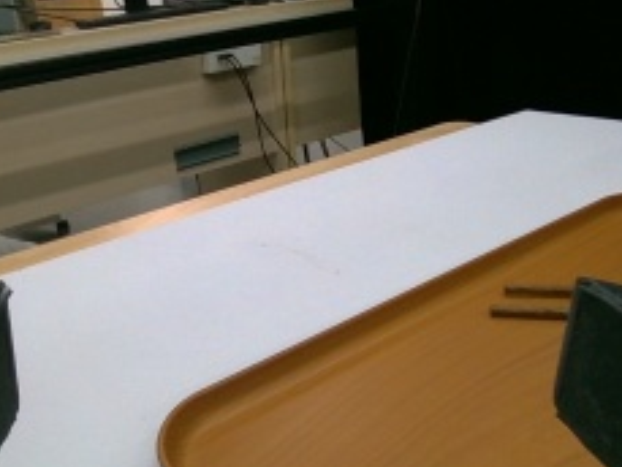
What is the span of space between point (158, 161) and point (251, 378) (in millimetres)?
1375

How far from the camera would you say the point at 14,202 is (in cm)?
134.2

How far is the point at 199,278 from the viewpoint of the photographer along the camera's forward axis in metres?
0.377

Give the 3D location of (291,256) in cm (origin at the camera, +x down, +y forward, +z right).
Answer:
(1.6, 39.9, -1.4)

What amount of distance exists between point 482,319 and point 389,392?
0.254 ft

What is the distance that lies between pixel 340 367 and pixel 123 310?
0.142 metres

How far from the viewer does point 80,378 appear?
278 mm

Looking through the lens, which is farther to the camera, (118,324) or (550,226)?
(550,226)

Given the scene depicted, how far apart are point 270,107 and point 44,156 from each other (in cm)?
65.3

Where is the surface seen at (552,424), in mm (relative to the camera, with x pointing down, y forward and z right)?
(74, 237, 91)

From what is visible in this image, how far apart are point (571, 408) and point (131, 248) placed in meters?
0.378

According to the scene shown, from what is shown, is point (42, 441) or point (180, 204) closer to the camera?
point (42, 441)

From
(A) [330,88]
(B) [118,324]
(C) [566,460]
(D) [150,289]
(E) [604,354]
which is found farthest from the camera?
(A) [330,88]

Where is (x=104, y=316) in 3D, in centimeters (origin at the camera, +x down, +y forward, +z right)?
(4.9, 33.6, -12.4)

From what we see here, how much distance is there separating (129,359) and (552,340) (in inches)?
8.08

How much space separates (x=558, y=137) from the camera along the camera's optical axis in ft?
2.077

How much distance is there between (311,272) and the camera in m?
0.377

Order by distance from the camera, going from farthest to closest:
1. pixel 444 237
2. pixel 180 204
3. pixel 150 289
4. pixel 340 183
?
pixel 180 204 > pixel 340 183 > pixel 444 237 > pixel 150 289

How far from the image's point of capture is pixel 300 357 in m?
0.273

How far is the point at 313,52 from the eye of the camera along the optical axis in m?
1.741

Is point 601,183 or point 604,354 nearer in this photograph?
point 604,354

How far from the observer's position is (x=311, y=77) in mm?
1762

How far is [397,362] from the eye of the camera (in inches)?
10.91
